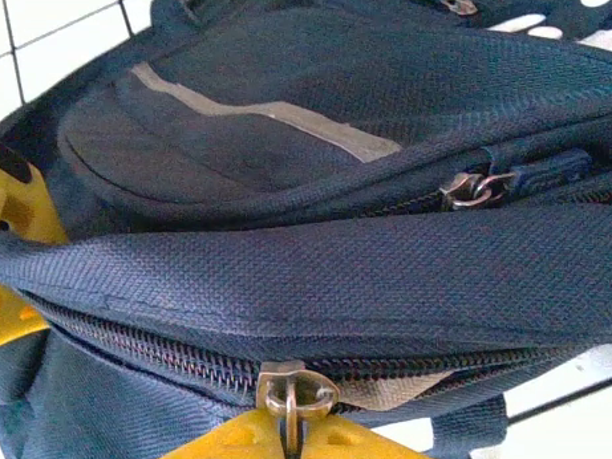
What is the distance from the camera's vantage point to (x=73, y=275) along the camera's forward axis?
0.326ft

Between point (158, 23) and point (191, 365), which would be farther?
point (158, 23)

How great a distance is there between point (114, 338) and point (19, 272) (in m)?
0.026

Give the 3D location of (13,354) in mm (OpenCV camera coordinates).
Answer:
(-93, 40, 161)

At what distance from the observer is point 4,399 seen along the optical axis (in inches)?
6.61

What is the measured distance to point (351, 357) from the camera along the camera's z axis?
0.321 feet

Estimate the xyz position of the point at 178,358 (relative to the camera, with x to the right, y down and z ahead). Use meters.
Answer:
(-0.025, 0.026, 0.102)

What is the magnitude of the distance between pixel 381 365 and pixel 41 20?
18.17 inches

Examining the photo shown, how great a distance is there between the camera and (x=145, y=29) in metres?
0.403

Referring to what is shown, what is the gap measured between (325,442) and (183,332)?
3.4cm

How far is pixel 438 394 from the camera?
4.45 inches

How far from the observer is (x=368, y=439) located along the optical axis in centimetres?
7.7

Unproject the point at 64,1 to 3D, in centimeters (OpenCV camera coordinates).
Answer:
(-20.6, -19.4, 44.1)

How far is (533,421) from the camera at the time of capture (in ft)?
0.884

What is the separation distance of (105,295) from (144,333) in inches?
0.46

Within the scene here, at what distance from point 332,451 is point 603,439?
24.8cm

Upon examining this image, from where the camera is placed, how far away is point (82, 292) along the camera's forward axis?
0.098 m

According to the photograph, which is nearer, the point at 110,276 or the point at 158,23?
the point at 110,276

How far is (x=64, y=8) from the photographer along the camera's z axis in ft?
1.437
